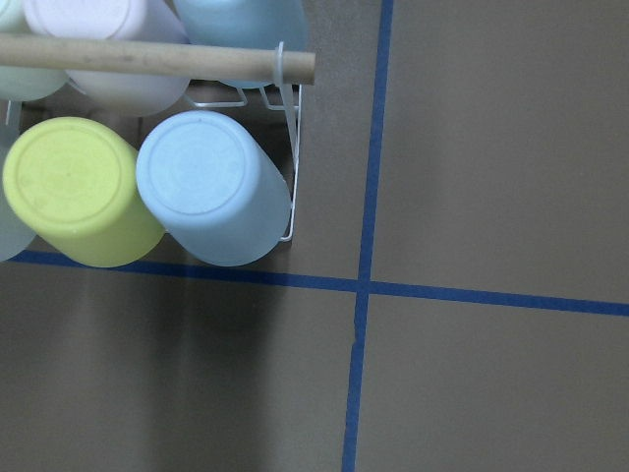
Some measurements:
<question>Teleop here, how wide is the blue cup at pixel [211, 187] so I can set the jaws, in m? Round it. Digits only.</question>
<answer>0.06</answer>
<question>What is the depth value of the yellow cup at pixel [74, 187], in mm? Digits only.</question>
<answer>208</answer>
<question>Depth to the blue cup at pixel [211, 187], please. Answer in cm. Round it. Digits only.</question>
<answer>21</answer>
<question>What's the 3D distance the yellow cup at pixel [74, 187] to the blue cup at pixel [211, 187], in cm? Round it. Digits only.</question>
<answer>6</answer>
